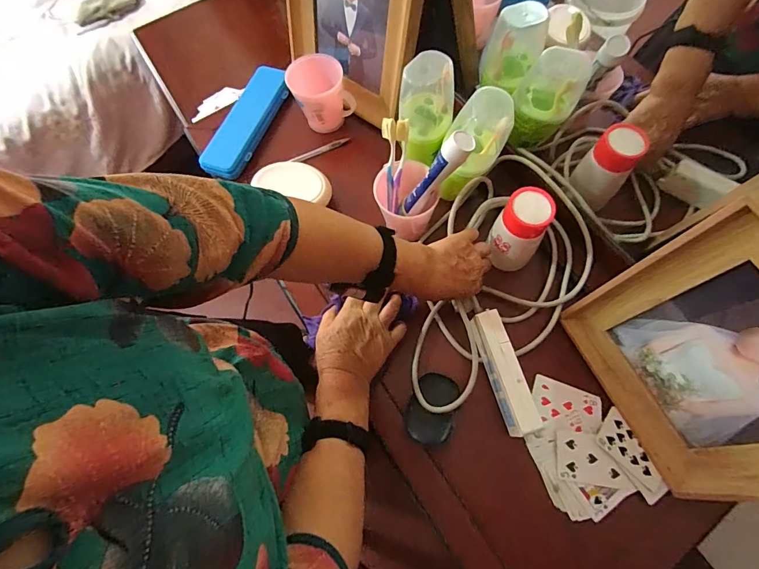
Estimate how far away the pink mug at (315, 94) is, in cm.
70.0
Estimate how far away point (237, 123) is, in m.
0.722
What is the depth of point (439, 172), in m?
0.509
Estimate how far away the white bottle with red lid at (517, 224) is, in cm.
56.2
